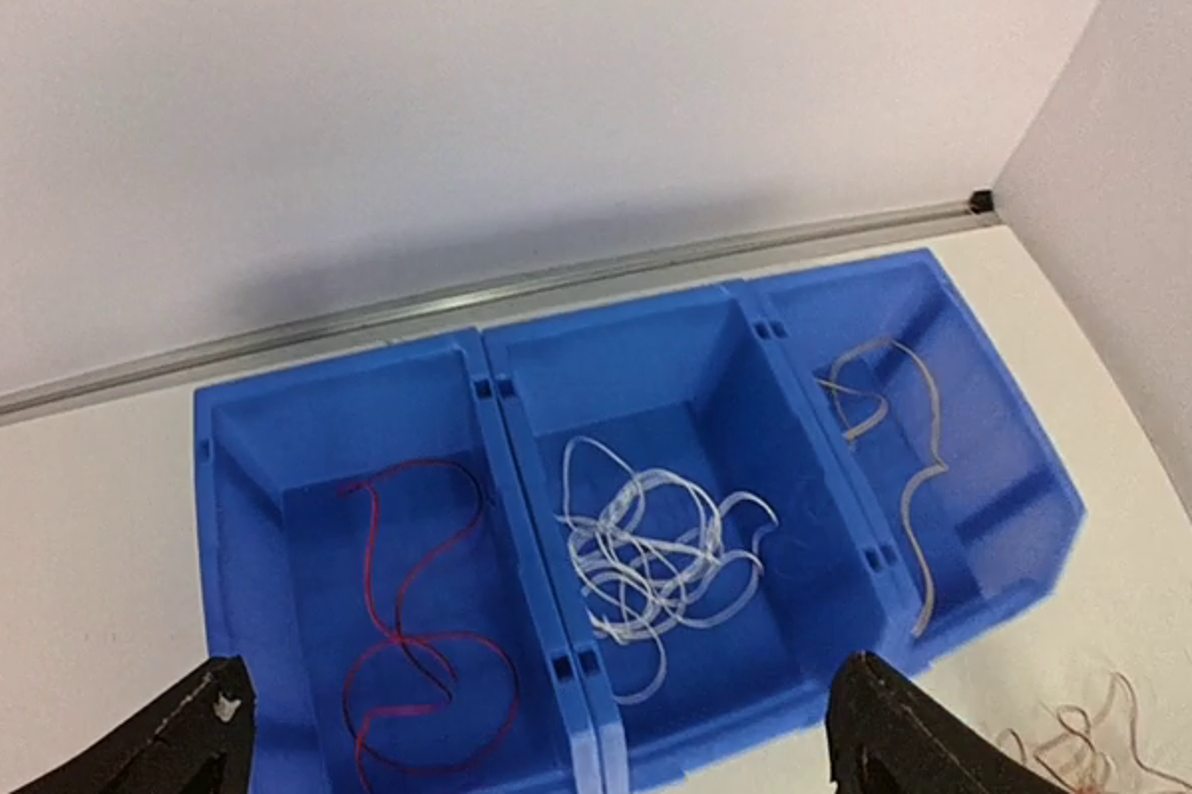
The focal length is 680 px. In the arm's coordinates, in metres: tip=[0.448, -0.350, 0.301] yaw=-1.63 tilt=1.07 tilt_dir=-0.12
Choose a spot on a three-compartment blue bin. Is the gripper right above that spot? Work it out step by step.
Three-compartment blue bin: pixel (669, 379)
Spot straight below the gripper: (484, 762)
Error right in the picture ≈ 0.110 m
Error up in the picture ≈ 0.234 m
Picture right, in the arm's axes = (cos(yaw), sin(yaw)) = (cos(-1.63), sin(-1.63)) = (-0.059, -0.998)
Picture up, in the arm's axes = (-sin(yaw), cos(yaw)) = (0.998, -0.059)
Move = error right × picture right + error up × picture up = 0.110 × (-0.059, -0.998) + 0.234 × (0.998, -0.059) = (0.227, -0.124) m
Target = tip + move = (0.448, -0.350) + (0.227, -0.124) = (0.675, -0.474) m
Length of the move = √(0.227² + (-0.124)²) = 0.259 m
Lined up (within 0.02 m)? 0.259 ≥ 0.02, so no
